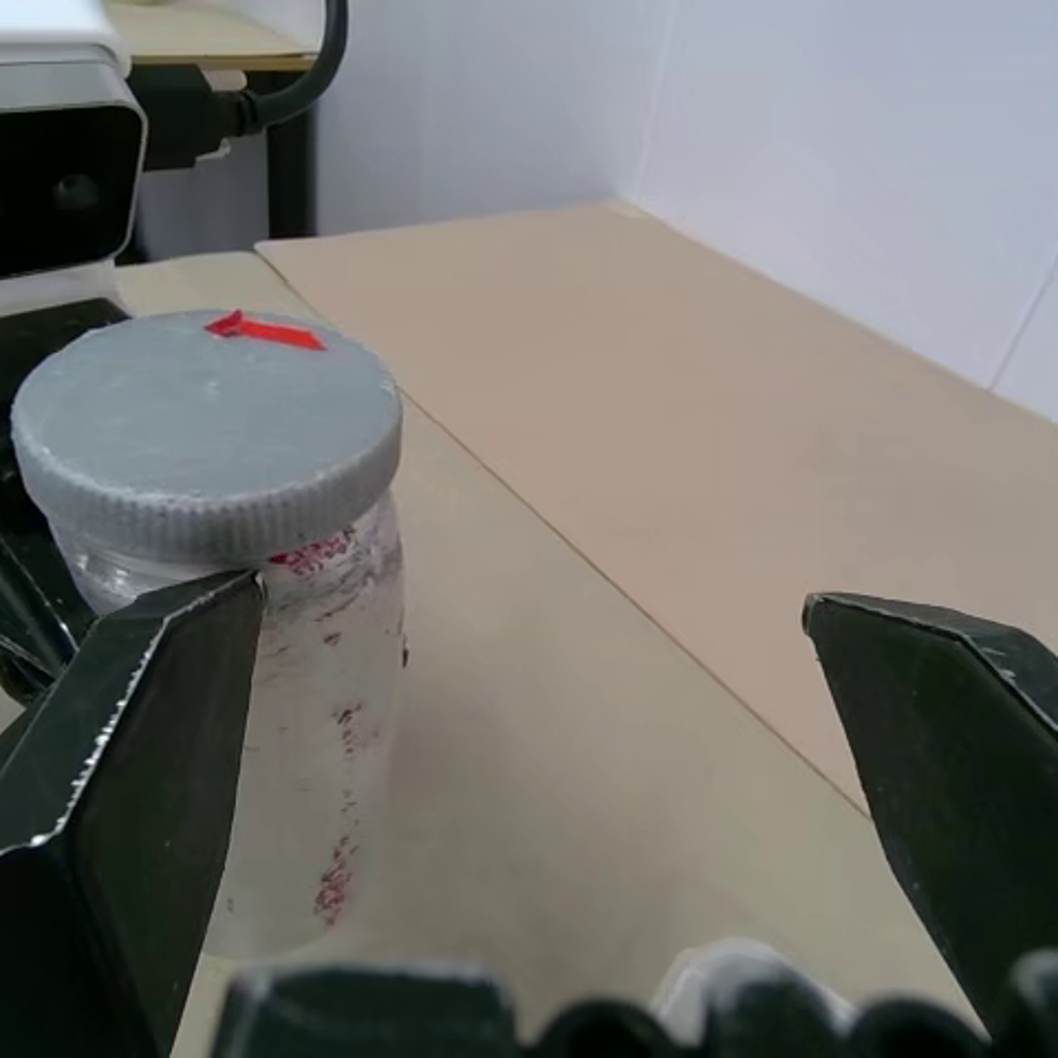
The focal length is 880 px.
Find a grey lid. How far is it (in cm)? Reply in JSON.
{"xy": [173, 441], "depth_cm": 11.2}
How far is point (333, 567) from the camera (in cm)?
11.9
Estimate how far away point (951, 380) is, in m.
0.671
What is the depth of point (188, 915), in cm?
7.4
